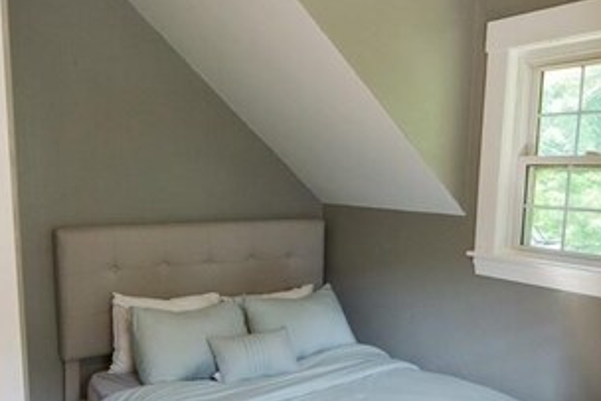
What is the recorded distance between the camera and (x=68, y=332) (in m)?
3.11

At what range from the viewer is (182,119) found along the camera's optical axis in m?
3.56

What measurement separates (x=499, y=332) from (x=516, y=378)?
0.73ft

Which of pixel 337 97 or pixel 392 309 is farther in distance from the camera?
pixel 392 309

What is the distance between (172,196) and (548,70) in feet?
6.59

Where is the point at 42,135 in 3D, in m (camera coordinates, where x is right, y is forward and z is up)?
(-1.28, 3.16, 0.31)

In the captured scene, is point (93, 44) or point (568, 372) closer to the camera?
point (568, 372)

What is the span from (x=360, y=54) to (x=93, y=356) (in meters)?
2.04

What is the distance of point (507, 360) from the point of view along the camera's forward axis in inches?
112

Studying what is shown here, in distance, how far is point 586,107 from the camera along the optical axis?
2732 millimetres

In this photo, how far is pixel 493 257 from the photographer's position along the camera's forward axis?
2.90 m

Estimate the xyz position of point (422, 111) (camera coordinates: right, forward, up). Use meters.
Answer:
(0.55, 2.90, 0.39)

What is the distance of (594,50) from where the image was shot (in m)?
2.64

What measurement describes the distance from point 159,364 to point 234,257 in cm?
94

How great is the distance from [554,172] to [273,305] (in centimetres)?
149

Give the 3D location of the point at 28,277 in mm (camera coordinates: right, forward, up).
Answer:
(-1373, 3117, -395)

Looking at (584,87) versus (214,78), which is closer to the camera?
(584,87)

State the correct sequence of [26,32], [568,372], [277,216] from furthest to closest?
[277,216] → [26,32] → [568,372]

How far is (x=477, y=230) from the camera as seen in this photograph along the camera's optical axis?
300 cm

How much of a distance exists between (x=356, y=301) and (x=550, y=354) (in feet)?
4.35

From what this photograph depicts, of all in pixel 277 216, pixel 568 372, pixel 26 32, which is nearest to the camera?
pixel 568 372

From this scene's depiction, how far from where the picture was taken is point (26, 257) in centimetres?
312

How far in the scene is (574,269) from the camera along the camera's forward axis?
2566 mm
